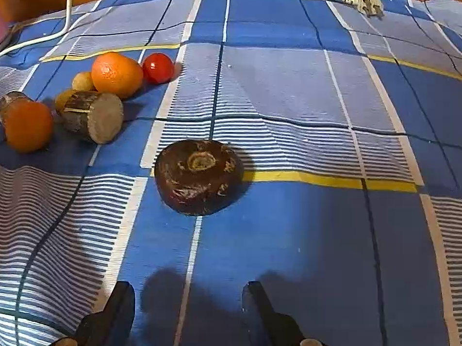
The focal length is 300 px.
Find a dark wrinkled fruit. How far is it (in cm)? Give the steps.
Position in the image: (198, 175)
Edges: (154, 177), (242, 177)
Apparent size = 242 − 154 = 88 px
Physical size ≈ 4.4 cm
Depth = focal length × physical size / apparent size = 300 × 4.4 / 88 = 15.0 cm
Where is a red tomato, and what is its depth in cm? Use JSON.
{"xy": [157, 66], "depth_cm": 21.4}
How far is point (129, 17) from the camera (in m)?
0.317
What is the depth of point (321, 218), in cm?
14.2
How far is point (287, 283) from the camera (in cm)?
12.7
